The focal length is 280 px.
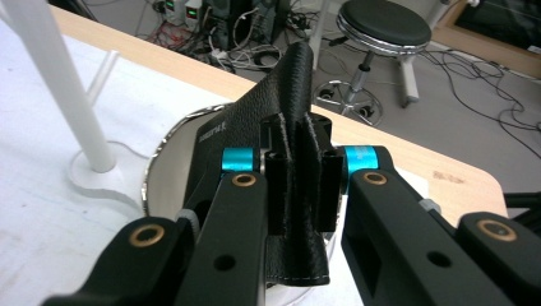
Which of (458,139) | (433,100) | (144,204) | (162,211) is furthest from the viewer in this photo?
(433,100)

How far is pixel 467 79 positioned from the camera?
1.782 meters

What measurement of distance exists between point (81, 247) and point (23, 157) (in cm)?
11.8

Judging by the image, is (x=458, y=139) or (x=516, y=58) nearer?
(x=458, y=139)

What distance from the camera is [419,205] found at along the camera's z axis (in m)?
0.064

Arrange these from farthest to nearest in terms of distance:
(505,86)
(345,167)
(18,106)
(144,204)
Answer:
(505,86)
(18,106)
(144,204)
(345,167)

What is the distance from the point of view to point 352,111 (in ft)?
4.222

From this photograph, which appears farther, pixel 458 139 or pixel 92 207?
pixel 458 139

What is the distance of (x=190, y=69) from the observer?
1.363 feet

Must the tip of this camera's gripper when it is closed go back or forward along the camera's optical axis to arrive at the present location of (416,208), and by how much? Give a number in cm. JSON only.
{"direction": "back", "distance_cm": 4.9}

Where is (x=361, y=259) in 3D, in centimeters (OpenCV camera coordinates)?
(2.4, 2.8, 7.3)

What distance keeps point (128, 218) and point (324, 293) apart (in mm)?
181

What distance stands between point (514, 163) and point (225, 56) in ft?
5.140

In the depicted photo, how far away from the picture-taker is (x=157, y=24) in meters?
1.596

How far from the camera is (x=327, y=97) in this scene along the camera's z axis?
4.469ft

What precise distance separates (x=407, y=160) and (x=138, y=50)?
1.400 ft

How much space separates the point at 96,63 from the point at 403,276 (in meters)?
0.428

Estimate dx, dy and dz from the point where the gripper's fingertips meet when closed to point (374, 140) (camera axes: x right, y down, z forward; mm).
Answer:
(136, -23, 273)

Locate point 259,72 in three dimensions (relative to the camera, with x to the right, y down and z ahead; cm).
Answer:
(-5.7, -43.7, 150.2)

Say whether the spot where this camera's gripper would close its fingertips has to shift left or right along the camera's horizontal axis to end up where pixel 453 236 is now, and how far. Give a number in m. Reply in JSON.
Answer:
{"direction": "right", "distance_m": 0.033}

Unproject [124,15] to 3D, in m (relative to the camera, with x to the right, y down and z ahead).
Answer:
(-0.849, -0.797, 1.603)

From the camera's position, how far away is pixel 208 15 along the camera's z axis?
146.0 cm

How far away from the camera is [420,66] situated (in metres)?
1.784

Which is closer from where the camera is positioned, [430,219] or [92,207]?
[430,219]

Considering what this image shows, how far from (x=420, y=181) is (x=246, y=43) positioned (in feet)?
4.894

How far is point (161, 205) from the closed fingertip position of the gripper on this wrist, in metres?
0.116

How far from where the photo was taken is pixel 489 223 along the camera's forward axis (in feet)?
0.195
